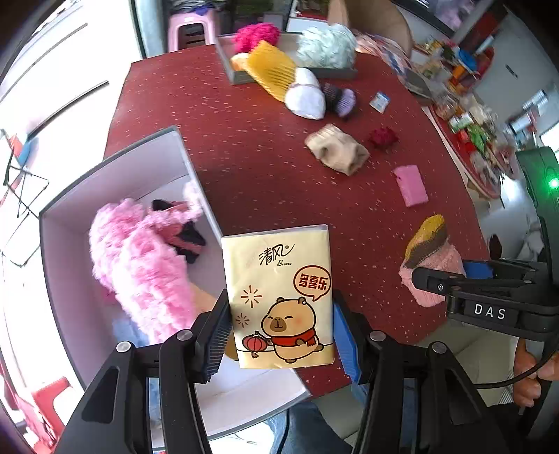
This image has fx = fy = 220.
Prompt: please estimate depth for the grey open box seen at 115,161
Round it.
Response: Approx. 15 centimeters

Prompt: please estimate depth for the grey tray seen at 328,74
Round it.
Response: Approx. 33 centimeters

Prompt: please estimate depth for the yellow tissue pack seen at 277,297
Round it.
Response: Approx. 9 centimeters

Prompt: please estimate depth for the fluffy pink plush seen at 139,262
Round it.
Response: Approx. 14 centimeters

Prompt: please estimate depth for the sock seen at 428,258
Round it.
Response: Approx. 15 centimeters

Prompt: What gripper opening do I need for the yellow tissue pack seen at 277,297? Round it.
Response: Approx. 5 centimeters

